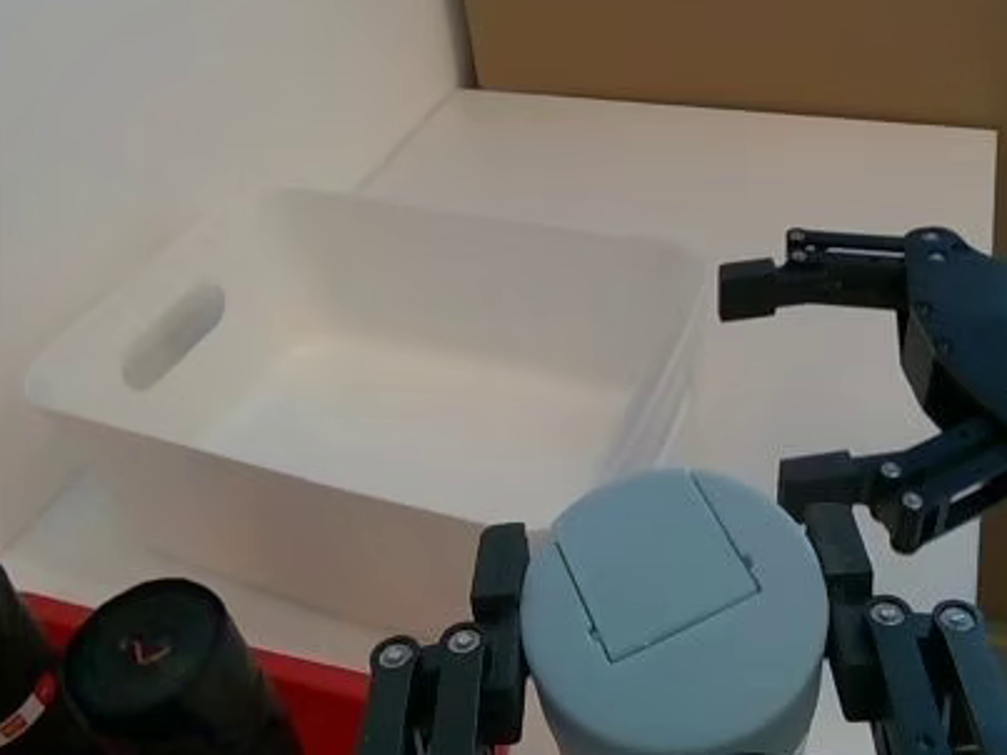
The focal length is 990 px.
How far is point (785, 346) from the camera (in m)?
0.612
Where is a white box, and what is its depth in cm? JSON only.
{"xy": [343, 383], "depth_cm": 60.6}
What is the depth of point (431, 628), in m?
0.439
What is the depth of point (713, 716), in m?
0.154
